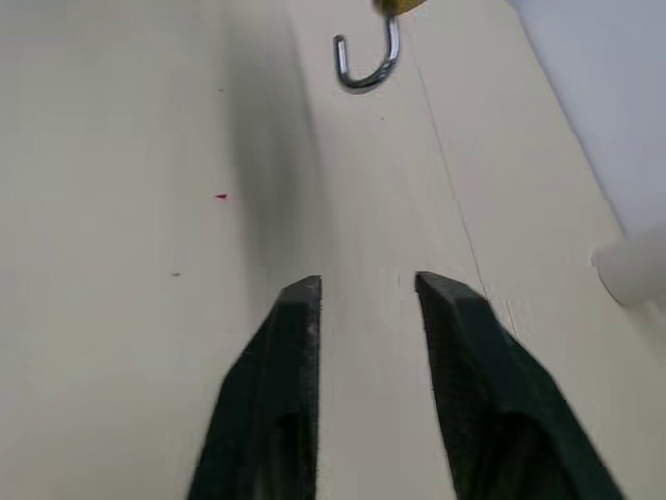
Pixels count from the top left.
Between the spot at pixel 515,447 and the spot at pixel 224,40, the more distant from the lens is the spot at pixel 224,40.
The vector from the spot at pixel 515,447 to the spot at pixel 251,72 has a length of 29.8 cm.
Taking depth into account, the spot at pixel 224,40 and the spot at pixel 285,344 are 29.1 cm apart.
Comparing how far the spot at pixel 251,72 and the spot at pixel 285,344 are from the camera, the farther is the spot at pixel 251,72.
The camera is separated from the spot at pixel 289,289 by 8.7 cm.
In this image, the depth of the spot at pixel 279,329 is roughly 7.3 cm.
